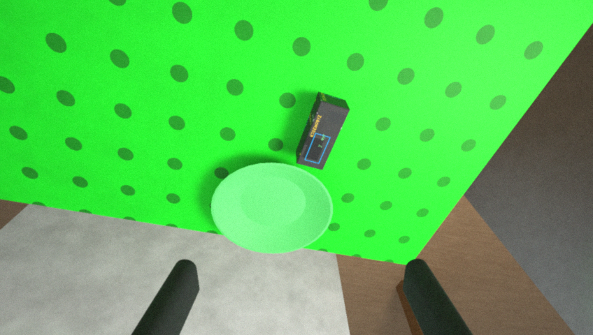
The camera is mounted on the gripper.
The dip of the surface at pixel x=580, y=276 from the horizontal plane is 90 deg.
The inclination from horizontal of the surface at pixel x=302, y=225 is 30 deg.
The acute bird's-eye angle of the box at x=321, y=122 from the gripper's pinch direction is 71 deg.
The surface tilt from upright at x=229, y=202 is 56 deg.
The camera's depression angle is 56 deg.
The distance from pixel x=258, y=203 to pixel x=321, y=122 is 16 centimeters.
